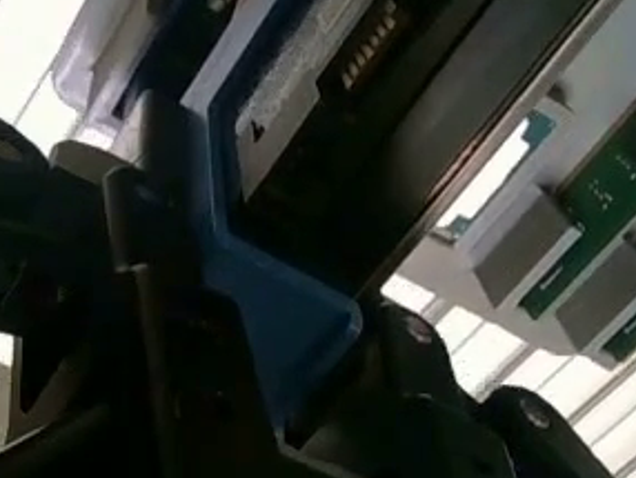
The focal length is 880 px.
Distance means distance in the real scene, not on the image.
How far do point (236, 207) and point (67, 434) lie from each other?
52 millimetres

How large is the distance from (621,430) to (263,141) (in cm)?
27.8

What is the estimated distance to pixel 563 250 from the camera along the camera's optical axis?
0.269 m

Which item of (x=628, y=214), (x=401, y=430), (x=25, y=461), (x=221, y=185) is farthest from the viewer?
(x=628, y=214)

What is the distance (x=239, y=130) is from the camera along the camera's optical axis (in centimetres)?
13.7

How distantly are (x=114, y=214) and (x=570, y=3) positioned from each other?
0.196ft

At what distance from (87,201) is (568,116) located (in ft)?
0.609

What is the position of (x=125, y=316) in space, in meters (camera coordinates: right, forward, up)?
(-0.020, 0.089, -0.008)

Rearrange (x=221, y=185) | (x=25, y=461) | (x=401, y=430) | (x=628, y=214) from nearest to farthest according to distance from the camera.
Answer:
(x=25, y=461) → (x=401, y=430) → (x=221, y=185) → (x=628, y=214)

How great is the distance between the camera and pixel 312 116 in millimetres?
119

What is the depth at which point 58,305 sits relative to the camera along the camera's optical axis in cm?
10.7

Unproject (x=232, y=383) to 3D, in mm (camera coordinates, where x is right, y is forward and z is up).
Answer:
(-8, 84, -14)

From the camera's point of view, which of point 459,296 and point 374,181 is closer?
point 374,181

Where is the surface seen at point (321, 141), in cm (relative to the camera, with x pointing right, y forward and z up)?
(0.0, 12.0, 1.3)

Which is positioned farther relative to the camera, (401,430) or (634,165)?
(634,165)

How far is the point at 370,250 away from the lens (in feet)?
0.401

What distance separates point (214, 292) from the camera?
9.8 cm

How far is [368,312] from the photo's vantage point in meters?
0.126

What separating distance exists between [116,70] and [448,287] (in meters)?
0.122

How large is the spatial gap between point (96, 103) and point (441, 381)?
0.145 metres

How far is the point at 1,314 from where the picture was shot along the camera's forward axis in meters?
0.104

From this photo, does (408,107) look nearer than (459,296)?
Yes

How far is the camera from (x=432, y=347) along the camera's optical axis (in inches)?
4.87
